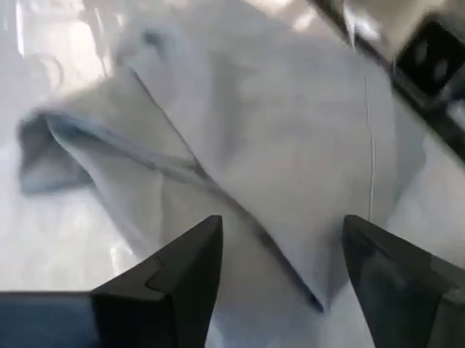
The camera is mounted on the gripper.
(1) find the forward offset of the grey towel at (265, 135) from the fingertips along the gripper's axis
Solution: Around 5.2 centimetres forward.
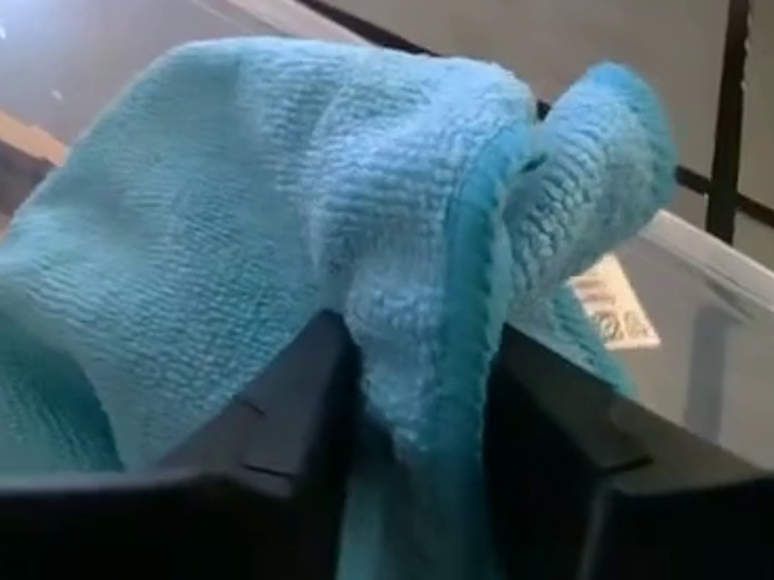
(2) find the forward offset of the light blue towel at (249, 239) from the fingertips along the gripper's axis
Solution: Around 1.3 centimetres forward.
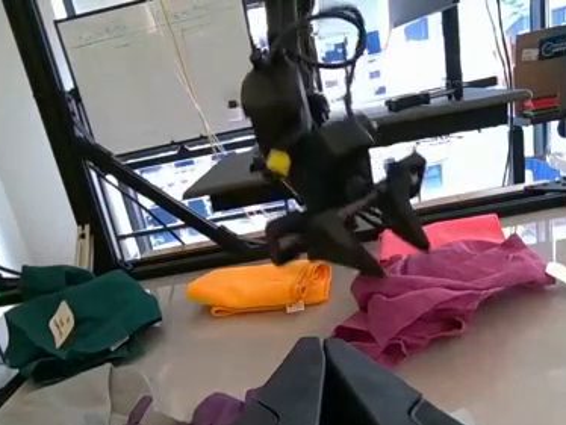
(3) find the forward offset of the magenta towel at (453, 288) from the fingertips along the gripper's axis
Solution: Around 32.4 centimetres forward.
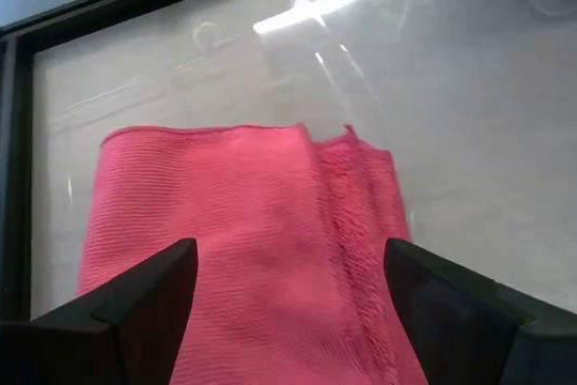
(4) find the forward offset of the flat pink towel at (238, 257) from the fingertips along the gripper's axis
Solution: Around 4.7 centimetres forward.
